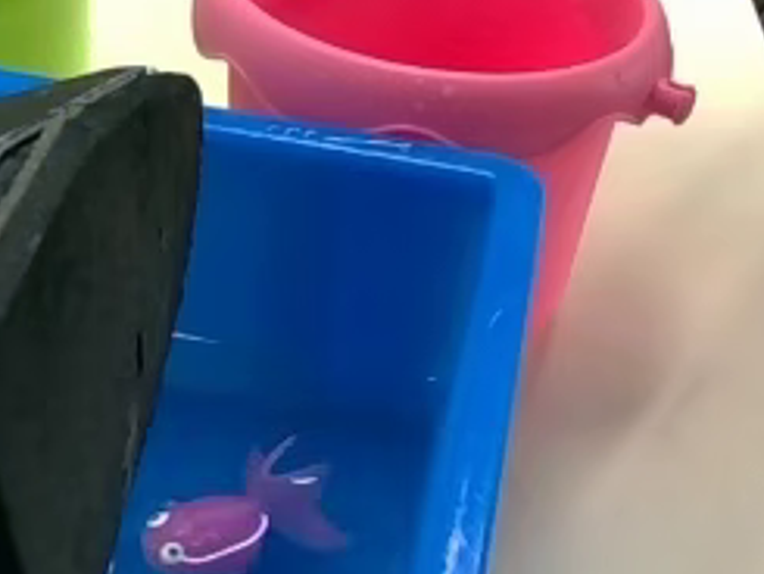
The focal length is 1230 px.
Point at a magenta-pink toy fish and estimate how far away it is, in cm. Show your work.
Position in the image: (204, 538)
Edge pixels: (140, 542), (318, 493)
Apparent span = √((318 - 140)² + (542 - 493)²) = 185 px
Actual span ≈ 3.5 cm
Distance from the camera = focal length × actual span / apparent span = 1230 × 3.5 / 185 = 23.3 cm
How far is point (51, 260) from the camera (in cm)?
6.6
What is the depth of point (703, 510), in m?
0.289
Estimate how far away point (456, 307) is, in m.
0.251
